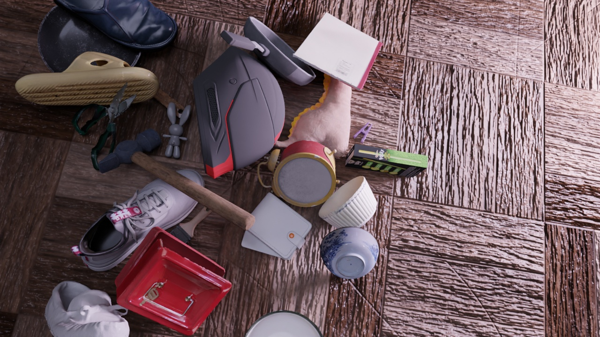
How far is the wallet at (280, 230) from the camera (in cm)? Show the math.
Endpoints: (253, 210), (301, 247)
True size ≈ 11.8 cm
Size in pixels = √((301 − 253)² + (247 − 210)²) = 61 px
Focal length ≈ 430 px
Depth = focal length × true size ÷ size in pixels = 430 × 11.8 ÷ 61 = 83.2 cm
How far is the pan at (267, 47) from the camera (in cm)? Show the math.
Endpoints: (223, 31), (308, 83)
True size ≈ 18.3 cm
Size in pixels = √((308 − 223)² + (83 − 31)²) = 100 px
Depth = focal length × true size ÷ size in pixels = 430 × 18.3 ÷ 100 = 78.7 cm
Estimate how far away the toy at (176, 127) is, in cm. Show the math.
Endpoints: (174, 103), (166, 157)
True size ≈ 10.9 cm
Size in pixels = √((174 − 166)² + (157 − 103)²) = 55 px
Depth = focal length × true size ÷ size in pixels = 430 × 10.9 ÷ 55 = 85.2 cm
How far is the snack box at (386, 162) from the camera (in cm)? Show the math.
Endpoints: (347, 154), (426, 168)
True size ≈ 16.3 cm
Size in pixels = √((426 − 347)² + (168 − 154)²) = 80 px
Depth = focal length × true size ÷ size in pixels = 430 × 16.3 ÷ 80 = 87.6 cm
